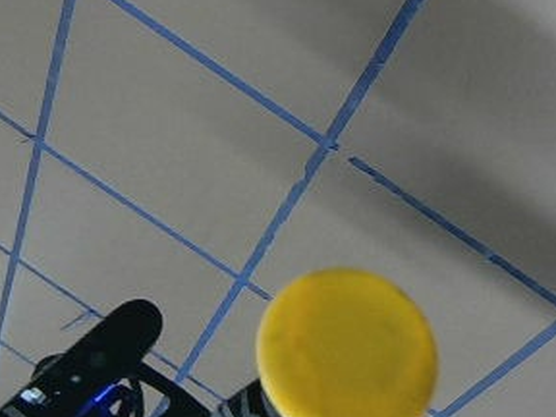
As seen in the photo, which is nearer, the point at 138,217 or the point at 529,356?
the point at 529,356

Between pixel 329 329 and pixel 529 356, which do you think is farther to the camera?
pixel 529 356

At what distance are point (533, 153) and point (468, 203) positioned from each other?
81mm

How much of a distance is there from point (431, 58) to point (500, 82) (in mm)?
50

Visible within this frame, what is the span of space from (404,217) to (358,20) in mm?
183

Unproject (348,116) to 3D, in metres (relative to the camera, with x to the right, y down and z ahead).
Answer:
(0.053, -0.069, 0.674)

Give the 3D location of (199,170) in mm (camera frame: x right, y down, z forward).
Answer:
(-69, -34, 813)

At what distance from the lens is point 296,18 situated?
0.633 meters

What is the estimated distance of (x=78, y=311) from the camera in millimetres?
1122

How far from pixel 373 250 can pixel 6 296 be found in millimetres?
600

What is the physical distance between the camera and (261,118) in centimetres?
72.4

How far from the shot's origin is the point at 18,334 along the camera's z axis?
125.5 cm

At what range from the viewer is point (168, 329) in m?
1.046

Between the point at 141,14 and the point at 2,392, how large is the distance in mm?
883

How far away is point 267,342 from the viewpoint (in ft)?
0.923

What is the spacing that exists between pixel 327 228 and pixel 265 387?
0.504 metres

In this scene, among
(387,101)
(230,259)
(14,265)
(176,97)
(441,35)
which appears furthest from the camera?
(14,265)

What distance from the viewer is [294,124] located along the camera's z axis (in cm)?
71.0

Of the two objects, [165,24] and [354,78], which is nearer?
[354,78]

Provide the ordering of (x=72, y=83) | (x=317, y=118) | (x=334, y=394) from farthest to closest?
(x=72, y=83)
(x=317, y=118)
(x=334, y=394)

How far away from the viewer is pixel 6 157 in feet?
3.158

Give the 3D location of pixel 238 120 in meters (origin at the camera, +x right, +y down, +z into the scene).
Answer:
(-0.032, -0.072, 0.739)

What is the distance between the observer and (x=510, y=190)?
641 mm
